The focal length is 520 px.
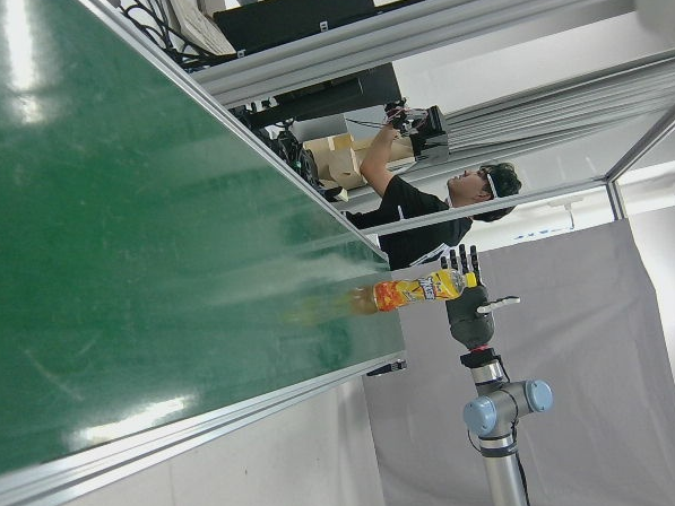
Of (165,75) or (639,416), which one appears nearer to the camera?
(165,75)

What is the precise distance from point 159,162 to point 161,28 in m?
0.658

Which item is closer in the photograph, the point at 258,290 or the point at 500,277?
the point at 258,290

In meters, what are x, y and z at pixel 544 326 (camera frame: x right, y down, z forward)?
(0.647, 0.232, 1.630)

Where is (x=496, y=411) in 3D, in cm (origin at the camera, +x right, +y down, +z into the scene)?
(35.8, 35.7, 117.2)

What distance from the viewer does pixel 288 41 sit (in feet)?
2.158

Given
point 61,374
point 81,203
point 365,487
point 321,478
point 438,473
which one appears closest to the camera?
point 61,374

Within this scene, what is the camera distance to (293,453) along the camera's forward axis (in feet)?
3.395

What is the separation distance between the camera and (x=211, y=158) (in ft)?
1.482

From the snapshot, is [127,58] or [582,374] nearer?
[127,58]

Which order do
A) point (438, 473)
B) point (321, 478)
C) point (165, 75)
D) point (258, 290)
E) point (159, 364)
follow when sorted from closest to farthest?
point (159, 364) → point (165, 75) → point (258, 290) → point (321, 478) → point (438, 473)

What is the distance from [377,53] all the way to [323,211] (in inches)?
10.91

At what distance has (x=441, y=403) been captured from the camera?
1676 millimetres

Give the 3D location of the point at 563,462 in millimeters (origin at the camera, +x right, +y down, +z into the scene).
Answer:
(680, 631, 1567)

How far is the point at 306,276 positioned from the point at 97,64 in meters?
0.393

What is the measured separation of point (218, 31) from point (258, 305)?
3.156 feet

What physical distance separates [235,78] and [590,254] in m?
1.356

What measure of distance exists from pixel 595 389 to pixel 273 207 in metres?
1.377

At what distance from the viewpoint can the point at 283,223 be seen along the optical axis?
0.618 meters

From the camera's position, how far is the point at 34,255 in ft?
0.770

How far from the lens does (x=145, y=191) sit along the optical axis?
1.105 ft

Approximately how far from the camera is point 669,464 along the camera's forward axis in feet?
4.923

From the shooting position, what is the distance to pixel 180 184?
15.19 inches
